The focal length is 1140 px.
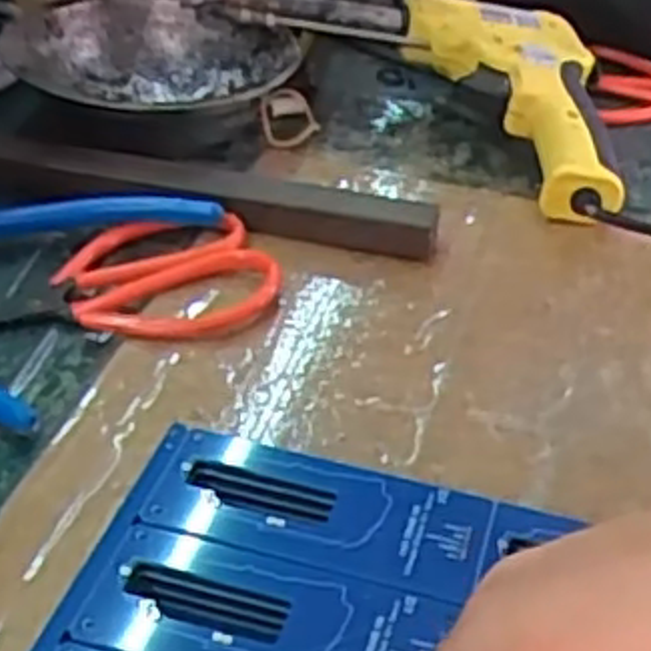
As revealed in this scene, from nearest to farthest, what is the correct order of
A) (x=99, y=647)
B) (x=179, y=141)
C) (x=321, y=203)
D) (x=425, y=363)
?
(x=99, y=647), (x=425, y=363), (x=321, y=203), (x=179, y=141)

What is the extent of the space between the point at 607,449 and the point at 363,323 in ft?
0.319

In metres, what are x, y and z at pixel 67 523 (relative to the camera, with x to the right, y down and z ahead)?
(-0.073, 0.056, 0.318)

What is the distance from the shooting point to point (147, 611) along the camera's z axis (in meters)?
0.275

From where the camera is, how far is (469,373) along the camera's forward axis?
15.24 inches

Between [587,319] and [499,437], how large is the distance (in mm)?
80

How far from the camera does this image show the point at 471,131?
0.539 meters

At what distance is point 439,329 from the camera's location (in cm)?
40.5

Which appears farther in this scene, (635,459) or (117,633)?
(635,459)

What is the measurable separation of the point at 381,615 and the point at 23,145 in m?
0.285

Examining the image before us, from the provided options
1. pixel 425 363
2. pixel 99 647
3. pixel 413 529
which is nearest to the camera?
pixel 99 647

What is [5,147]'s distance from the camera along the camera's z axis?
1.568 feet

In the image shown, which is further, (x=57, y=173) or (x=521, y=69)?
(x=521, y=69)

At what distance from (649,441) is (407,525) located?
0.106m

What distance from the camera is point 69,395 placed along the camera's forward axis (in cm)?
37.3

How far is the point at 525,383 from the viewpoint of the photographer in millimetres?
391

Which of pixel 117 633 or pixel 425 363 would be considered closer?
pixel 117 633

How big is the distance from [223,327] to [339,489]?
103mm

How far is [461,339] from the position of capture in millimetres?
403

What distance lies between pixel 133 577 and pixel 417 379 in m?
0.135

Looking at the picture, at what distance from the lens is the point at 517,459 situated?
0.357 metres

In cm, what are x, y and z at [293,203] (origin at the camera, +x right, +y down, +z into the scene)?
(-1.3, -4.8, 45.1)

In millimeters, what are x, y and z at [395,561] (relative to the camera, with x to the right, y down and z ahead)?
(18, 62, 293)
